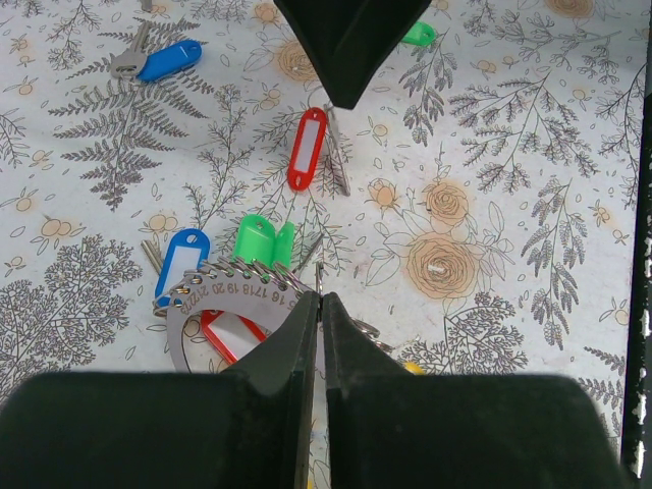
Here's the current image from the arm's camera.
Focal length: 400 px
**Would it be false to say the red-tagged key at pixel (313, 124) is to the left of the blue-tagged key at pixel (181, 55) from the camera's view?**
yes

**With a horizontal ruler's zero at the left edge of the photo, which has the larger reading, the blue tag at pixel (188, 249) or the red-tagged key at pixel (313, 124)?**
the red-tagged key

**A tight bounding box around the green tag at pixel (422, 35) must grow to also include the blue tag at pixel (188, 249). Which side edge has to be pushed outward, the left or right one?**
left

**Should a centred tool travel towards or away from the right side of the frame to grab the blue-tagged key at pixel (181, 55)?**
away from

